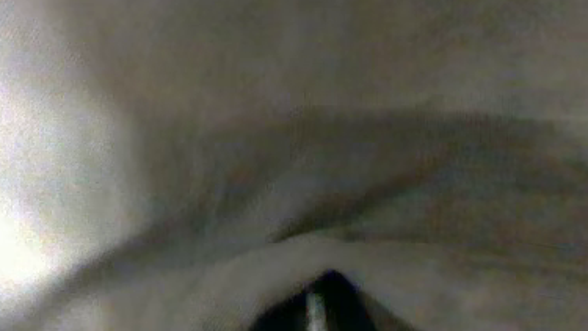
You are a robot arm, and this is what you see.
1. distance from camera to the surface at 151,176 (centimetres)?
12.4 cm
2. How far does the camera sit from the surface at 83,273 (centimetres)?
13.0 cm
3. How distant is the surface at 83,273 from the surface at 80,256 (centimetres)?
0.5 cm
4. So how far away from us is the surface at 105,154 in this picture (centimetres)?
12.2 cm
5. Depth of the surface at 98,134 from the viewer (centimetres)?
12.2 cm
